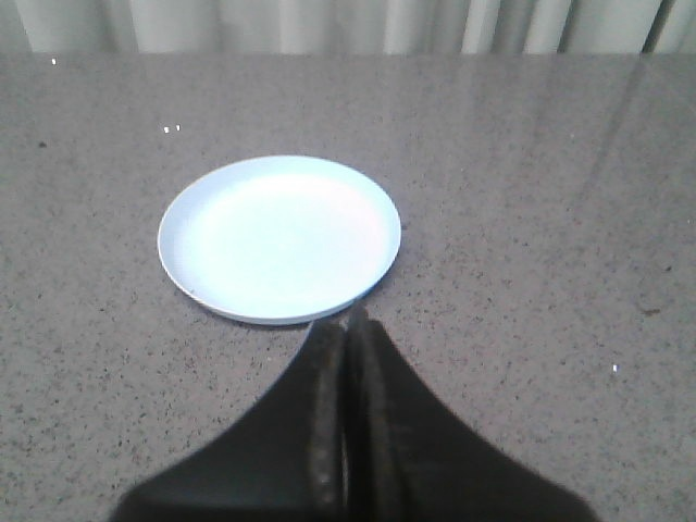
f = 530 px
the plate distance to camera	42.6 centimeters
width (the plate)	18.0 centimeters
